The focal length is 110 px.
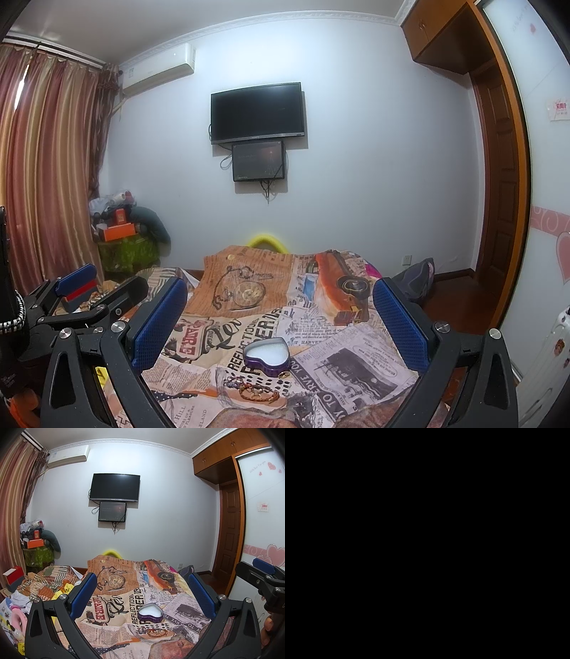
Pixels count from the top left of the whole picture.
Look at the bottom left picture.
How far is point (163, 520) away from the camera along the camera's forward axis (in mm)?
1688

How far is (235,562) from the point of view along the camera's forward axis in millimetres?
910

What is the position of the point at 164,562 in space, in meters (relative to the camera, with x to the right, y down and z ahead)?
(0.211, 0.200, 1.066)

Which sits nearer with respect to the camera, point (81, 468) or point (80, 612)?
point (80, 612)

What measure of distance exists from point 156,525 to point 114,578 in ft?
3.768

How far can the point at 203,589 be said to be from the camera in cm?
8.1

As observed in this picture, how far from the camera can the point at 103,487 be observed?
1.361 metres

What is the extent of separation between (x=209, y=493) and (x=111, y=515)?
195.8 centimetres

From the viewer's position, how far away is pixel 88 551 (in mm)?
1536

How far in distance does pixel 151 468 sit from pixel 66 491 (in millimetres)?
1430

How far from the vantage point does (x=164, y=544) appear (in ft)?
5.780

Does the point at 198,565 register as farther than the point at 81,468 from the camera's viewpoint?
Yes

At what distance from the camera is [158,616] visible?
342 mm

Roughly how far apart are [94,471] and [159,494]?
113.6 cm

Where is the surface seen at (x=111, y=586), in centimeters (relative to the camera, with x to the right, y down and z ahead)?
(-21.4, 30.1, 68.3)

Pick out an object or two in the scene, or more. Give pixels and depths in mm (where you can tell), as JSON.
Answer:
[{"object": "brown door", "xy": [229, 527], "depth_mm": 1560}, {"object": "wardrobe", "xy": [263, 508]}, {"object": "TV", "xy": [115, 487], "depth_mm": 1399}, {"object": "newspaper-print cloth", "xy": [178, 604], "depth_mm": 443}, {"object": "purple heart-shaped tin", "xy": [150, 612], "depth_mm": 364}, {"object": "red box", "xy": [13, 575]}]

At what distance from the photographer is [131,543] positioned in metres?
1.654

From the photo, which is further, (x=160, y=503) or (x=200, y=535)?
(x=200, y=535)
